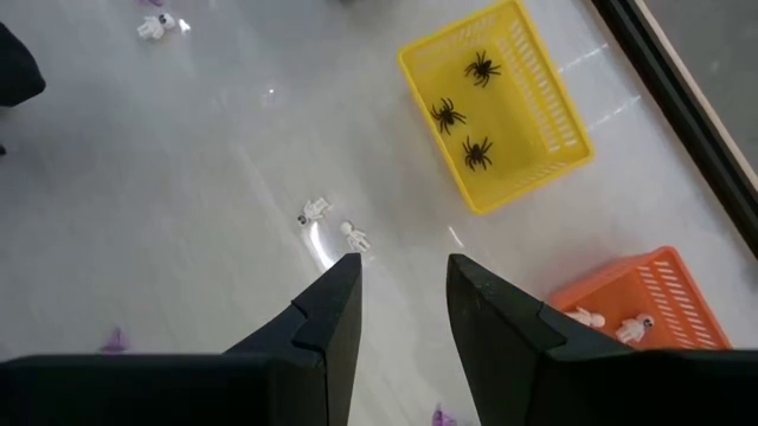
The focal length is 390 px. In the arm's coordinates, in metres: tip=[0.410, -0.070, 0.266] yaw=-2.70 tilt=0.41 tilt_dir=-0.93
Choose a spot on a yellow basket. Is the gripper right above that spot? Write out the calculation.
Yellow basket: at (519, 111)
Where the gripper would land: (410, 242)
Error right in the picture ≈ 0.103 m
Error up in the picture ≈ 0.124 m
Picture right, in the arm's axes = (cos(yaw), sin(yaw)) = (cos(-2.70), sin(-2.70)) = (-0.904, -0.427)
Picture up, in the arm's axes = (-sin(yaw), cos(yaw)) = (0.427, -0.904)
Move = error right × picture right + error up × picture up = 0.103 × (-0.904, -0.427) + 0.124 × (0.427, -0.904) = (-0.040, -0.156) m
Goal = tip + move = (0.410, -0.070) + (-0.040, -0.156) = (0.370, -0.226) m
Length of the move = √((-0.040)² + (-0.156)²) = 0.161 m
Lined up (within 0.02 m)? 0.161 ≥ 0.02, so no
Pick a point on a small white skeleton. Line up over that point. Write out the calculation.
Small white skeleton: at (357, 236)
Where the gripper would land: (410, 242)
Error right in the picture ≈ -0.050 m
Error up in the picture ≈ 0.006 m
Picture right, in the arm's axes = (cos(yaw), sin(yaw)) = (cos(-2.70), sin(-2.70)) = (-0.904, -0.427)
Picture up, in the arm's axes = (-sin(yaw), cos(yaw)) = (0.427, -0.904)
Move = error right × picture right + error up × picture up = -0.050 × (-0.904, -0.427) + 0.006 × (0.427, -0.904) = (0.048, 0.016) m
Goal = tip + move = (0.410, -0.070) + (0.048, 0.016) = (0.458, -0.054) m
Length of the move = √(0.048² + 0.016²) = 0.051 m
Already lined up (within 0.02 m)? 0.051 ≥ 0.02, so no
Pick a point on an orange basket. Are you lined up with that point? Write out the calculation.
Orange basket: at (643, 284)
Where the gripper would land: (410, 242)
Error right in the picture ≈ 0.221 m
Error up in the picture ≈ -0.038 m
Picture right, in the arm's axes = (cos(yaw), sin(yaw)) = (cos(-2.70), sin(-2.70)) = (-0.904, -0.427)
Picture up, in the arm's axes = (-sin(yaw), cos(yaw)) = (0.427, -0.904)
Move = error right × picture right + error up × picture up = 0.221 × (-0.904, -0.427) + (-0.038) × (0.427, -0.904) = (-0.216, -0.060) m
Goal = tip + move = (0.410, -0.070) + (-0.216, -0.060) = (0.194, -0.130) m
Length of the move = √((-0.216)² + (-0.060)²) = 0.224 m
Lined up (within 0.02 m)? 0.224 ≥ 0.02, so no
